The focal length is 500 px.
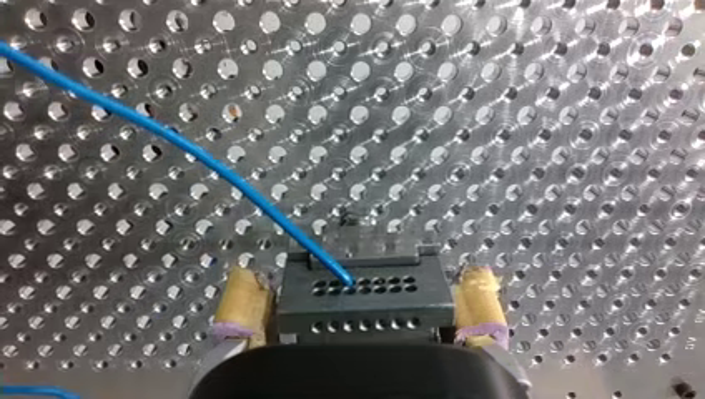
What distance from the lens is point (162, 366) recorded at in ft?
1.134

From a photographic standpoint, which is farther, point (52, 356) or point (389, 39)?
point (52, 356)

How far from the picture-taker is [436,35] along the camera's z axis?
0.870 ft

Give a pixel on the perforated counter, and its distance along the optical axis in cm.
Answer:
(539, 125), 29.0 cm

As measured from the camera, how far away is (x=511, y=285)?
1.097ft

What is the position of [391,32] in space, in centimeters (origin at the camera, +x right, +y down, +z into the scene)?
(1.9, -9.5, 26.3)

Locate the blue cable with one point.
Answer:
(207, 163)

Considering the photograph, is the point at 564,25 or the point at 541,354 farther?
the point at 541,354

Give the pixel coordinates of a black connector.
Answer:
(366, 320)

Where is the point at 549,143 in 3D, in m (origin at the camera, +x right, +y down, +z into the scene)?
(0.114, -0.041, 0.294)

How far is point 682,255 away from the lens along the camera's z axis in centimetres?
33.2

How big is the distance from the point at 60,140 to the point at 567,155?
288 millimetres

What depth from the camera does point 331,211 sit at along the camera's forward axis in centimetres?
30.5

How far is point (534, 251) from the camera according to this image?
325mm

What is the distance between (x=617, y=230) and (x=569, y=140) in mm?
75

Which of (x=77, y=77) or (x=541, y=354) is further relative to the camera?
(x=541, y=354)

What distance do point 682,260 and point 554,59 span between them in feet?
0.557

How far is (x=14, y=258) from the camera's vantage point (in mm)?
305

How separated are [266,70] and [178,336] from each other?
0.613 feet

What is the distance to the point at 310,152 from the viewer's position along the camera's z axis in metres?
0.289
